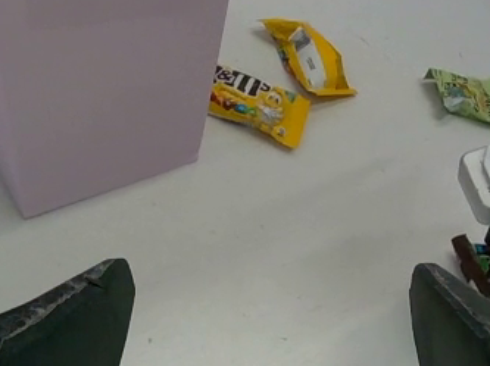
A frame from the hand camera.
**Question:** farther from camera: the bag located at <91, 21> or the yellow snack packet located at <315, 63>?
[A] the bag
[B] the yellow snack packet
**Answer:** B

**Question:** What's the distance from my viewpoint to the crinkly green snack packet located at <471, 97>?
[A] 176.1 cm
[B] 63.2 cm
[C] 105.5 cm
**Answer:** B

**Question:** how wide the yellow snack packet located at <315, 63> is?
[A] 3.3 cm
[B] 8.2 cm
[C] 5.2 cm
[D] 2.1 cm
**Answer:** C

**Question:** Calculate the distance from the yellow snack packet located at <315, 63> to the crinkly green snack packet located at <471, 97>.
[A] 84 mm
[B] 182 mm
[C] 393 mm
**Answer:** B

